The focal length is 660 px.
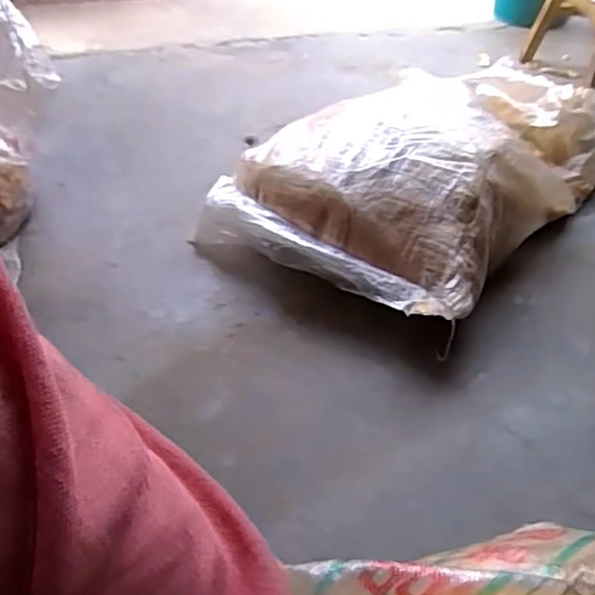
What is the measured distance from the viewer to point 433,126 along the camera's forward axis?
1.077 metres

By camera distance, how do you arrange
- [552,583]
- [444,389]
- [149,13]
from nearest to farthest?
1. [552,583]
2. [444,389]
3. [149,13]

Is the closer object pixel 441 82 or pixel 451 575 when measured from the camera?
pixel 451 575

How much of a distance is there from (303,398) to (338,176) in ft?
1.179

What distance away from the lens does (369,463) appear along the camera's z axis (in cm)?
83.8

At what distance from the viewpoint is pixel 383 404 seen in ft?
2.978

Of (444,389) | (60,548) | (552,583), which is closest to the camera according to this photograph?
(60,548)

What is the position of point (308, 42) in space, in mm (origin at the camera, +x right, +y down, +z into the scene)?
(45, -723, 2001)

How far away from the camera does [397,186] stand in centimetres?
102.2

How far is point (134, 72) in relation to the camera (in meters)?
1.880

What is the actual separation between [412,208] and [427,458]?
38.5 cm

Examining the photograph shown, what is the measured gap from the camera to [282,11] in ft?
7.405

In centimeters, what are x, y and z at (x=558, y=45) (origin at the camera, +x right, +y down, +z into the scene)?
(76.4, -71.8, 192.2)

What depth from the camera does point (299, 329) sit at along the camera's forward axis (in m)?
1.038

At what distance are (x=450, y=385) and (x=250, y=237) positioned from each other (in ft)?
1.326

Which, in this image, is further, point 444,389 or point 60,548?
point 444,389

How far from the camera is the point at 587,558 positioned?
0.465m

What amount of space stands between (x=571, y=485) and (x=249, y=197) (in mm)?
702

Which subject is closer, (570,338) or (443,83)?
(570,338)

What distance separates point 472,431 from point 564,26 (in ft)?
5.881

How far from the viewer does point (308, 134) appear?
1154 millimetres

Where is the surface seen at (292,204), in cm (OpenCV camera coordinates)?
(-0.2, -14.3, 108.5)

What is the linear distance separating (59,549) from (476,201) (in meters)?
0.952
